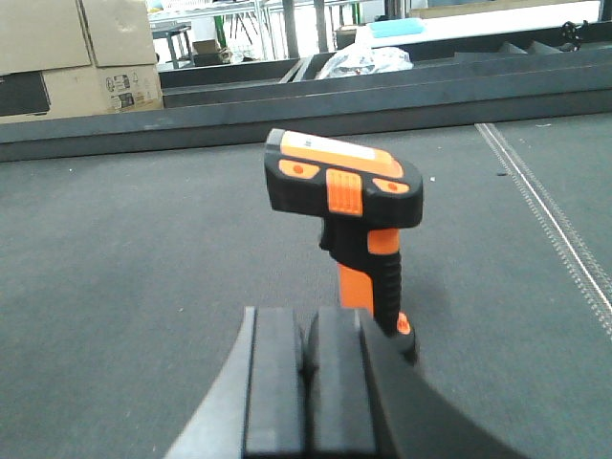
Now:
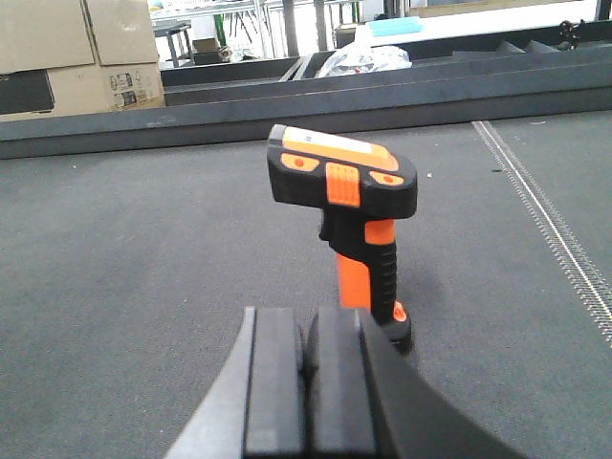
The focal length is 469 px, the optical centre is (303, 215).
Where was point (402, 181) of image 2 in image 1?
[407, 188]
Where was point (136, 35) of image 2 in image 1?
[133, 36]
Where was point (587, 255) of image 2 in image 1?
[598, 263]
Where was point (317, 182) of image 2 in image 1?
[318, 189]
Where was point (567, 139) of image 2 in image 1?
[573, 141]
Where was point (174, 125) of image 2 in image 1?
[172, 128]
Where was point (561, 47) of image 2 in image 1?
[564, 48]
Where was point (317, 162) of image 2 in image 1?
[318, 168]
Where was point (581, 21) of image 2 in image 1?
[584, 22]
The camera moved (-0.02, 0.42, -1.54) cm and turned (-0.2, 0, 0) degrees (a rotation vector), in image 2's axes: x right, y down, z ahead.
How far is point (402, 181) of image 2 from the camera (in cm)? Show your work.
In image 1: (407, 188)
Lens distortion: small
Corrected for the turn = (407, 188) rotated by (0.2, 0, 0) degrees = (407, 186)
Parallax in x = 407 - 402 = 5 px, too small to triangulate
Depth by eye ≈ 29.5 cm
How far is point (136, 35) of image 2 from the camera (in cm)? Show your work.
In image 1: (133, 36)
Lens distortion: small
Corrected for the turn = (133, 36) rotated by (0.2, 0, 0) degrees = (133, 34)
Parallax in x = 133 - 136 = -3 px, too small to triangulate
Depth by eye ≈ 102.3 cm
